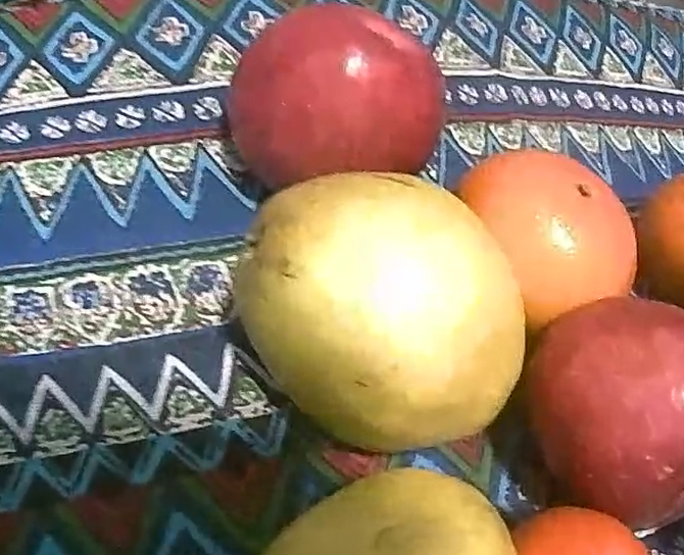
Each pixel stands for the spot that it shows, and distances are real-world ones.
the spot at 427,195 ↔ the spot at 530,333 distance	0.061 m.
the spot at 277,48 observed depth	0.182 m.
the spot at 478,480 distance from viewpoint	0.180 m.
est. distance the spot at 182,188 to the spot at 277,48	0.059 m.
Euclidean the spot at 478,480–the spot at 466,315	0.066 m.
